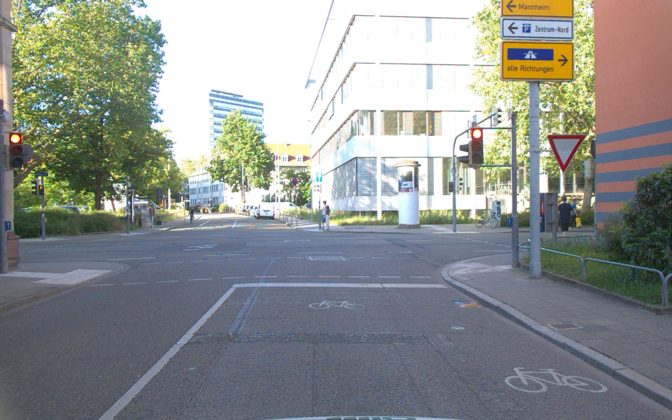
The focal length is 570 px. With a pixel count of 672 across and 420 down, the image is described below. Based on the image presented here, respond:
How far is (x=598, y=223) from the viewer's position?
466 inches

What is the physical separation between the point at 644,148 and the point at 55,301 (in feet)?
47.7

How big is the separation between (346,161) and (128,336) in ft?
152

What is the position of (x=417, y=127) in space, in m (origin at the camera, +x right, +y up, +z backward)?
(7.21, 7.15, -53.42)

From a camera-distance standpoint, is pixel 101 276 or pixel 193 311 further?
pixel 101 276

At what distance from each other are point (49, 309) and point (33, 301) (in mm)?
842

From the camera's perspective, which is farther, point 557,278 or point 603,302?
point 557,278

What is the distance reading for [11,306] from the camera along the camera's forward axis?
9.45m

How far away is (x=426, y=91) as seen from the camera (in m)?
47.7

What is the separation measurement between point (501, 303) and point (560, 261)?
353 cm

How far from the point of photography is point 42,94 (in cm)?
3514

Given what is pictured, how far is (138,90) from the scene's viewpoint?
118 ft

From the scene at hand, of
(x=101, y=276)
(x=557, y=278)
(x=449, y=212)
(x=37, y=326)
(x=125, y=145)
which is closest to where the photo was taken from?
(x=37, y=326)

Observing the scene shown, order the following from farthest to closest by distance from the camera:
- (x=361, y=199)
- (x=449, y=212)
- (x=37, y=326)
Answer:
1. (x=361, y=199)
2. (x=449, y=212)
3. (x=37, y=326)

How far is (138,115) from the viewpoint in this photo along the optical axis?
32.9m

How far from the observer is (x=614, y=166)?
1649 centimetres

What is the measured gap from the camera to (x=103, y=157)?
140 feet

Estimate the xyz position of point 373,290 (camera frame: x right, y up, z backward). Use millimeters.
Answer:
(600, -1500, -10640)

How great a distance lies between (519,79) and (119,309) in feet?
27.6

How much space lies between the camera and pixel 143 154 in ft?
147

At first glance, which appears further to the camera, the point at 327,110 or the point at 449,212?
the point at 327,110

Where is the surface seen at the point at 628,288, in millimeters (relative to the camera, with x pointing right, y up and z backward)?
(4489, -1223, -8838)

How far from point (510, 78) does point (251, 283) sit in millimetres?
6471
